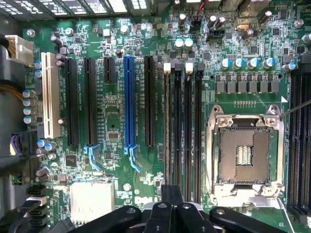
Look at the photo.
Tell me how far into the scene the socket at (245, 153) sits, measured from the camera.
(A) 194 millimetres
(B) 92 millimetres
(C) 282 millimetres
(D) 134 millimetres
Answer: A
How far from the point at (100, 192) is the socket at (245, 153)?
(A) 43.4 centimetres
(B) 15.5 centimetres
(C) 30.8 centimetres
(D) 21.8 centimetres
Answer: B
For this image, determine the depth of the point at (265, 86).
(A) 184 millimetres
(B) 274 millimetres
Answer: A
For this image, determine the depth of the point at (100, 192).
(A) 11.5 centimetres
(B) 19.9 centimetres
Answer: B
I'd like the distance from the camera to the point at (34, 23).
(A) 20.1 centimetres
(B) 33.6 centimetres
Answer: A
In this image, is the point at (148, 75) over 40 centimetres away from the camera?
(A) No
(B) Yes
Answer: A
